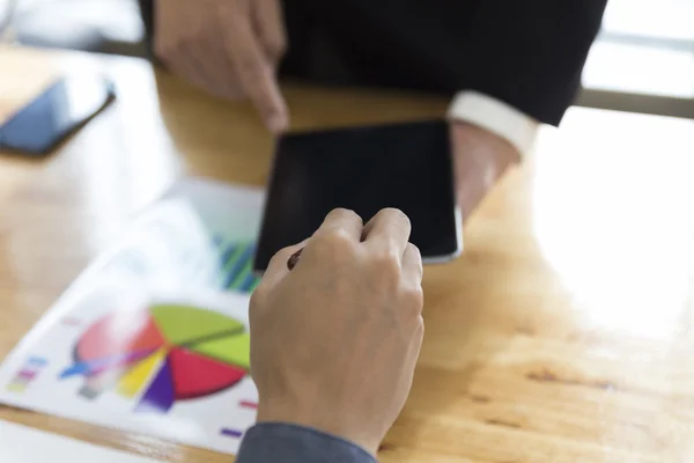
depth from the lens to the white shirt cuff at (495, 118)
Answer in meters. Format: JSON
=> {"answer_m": 0.922}
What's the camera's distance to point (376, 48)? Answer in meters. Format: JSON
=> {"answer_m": 1.019}
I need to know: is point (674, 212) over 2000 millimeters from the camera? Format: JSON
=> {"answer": false}
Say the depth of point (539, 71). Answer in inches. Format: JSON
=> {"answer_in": 35.6}
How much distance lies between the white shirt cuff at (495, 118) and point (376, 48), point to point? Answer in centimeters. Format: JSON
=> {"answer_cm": 15.6}
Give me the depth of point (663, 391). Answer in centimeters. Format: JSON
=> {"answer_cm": 74.2}
